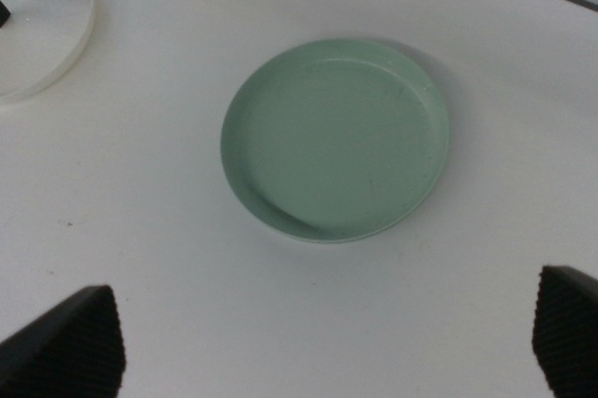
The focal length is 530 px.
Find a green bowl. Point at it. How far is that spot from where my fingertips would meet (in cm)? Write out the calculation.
Where the fingertips would meet: pixel (335, 332), depth ≈ 11.9 cm
Green bowl: pixel (336, 137), depth ≈ 44.1 cm
Forward = object depth - fingertip depth = 44.1 - 11.9 = 32.2 cm
Right of the fingertips ≈ 2.1 cm
Down from the fingertips ≈ -7.5 cm
Total distance = √(forward² + right² + down²) = √(32.2² + 2.1² + (-7.5)²) = 33.1 cm
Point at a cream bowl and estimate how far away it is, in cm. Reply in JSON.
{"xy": [15, 44], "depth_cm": 52.5}
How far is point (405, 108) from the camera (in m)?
0.44
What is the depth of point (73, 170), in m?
0.46
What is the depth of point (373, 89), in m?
0.45
